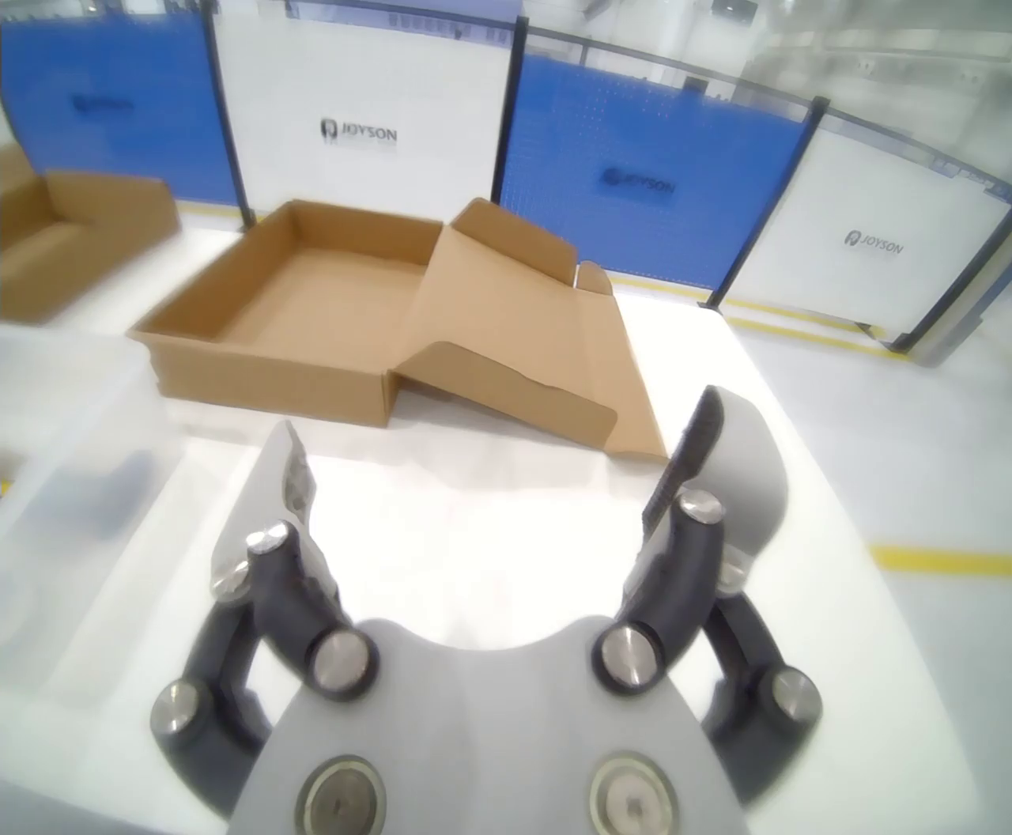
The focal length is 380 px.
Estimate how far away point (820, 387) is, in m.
2.048
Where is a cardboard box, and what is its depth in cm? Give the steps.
Location: (325, 305)
Edge pixels: (189, 284), (625, 336)
Apparent size = √((625 − 189)² + (336 − 284)²) = 439 px
Physical size ≈ 49.0 cm
Distance from the camera = focal length × physical size ÷ apparent size = 380 × 49.0 ÷ 439 = 42.4 cm
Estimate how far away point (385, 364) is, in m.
0.401
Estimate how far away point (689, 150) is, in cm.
191.0
